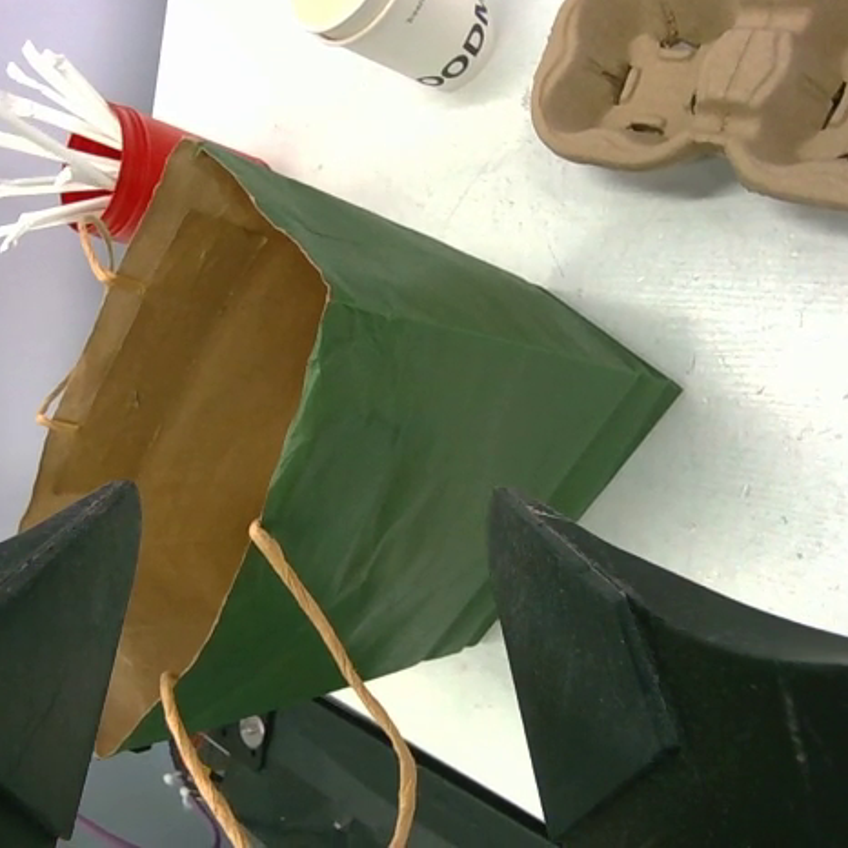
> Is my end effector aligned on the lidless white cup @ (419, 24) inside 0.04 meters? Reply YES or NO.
NO
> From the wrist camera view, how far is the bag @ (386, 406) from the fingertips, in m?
0.086 meters
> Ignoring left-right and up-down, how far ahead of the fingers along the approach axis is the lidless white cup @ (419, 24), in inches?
14.7 inches
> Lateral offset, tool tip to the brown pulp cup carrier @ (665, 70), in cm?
19.0 centimeters right
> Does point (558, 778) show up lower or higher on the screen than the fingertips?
lower
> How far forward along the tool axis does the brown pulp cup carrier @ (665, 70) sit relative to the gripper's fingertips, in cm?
31.0 centimeters
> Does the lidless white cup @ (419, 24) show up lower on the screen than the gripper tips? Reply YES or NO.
NO
